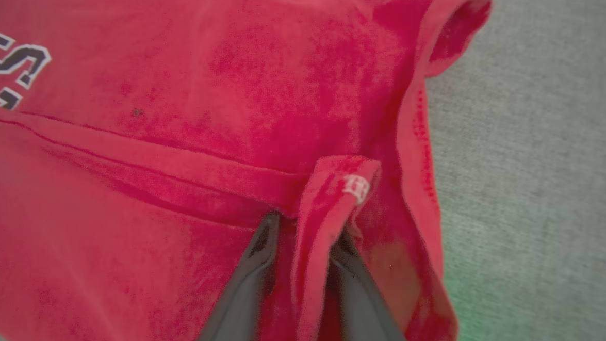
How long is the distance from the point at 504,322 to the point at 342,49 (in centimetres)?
12.2

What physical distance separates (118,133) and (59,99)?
0.043 m

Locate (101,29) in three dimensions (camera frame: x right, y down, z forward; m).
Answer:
(-0.106, -0.074, 0.134)

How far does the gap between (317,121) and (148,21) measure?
0.106m

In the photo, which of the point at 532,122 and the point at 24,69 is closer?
the point at 532,122

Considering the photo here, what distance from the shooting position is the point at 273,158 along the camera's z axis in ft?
0.342

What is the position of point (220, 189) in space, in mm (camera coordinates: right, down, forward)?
(-33, 8, 102)

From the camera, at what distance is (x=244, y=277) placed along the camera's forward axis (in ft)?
0.220

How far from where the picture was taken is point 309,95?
111 millimetres

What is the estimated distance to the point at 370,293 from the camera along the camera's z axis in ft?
0.209

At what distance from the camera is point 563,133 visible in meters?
0.104

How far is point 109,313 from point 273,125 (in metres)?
0.103

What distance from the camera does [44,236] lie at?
106 mm

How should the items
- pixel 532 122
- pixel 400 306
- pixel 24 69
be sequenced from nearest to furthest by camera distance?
pixel 400 306 < pixel 532 122 < pixel 24 69

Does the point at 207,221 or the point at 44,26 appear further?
the point at 44,26

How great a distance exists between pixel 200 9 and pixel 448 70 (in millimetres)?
121

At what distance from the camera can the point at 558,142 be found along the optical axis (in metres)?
0.103

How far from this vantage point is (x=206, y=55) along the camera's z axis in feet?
0.398

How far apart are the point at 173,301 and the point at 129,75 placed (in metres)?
0.108

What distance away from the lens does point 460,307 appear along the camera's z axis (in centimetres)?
8.8

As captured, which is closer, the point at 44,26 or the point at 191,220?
the point at 191,220

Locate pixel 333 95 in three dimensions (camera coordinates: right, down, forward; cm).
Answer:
(1.3, -3.1, 11.0)

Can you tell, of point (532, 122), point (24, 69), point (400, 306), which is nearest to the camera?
point (400, 306)
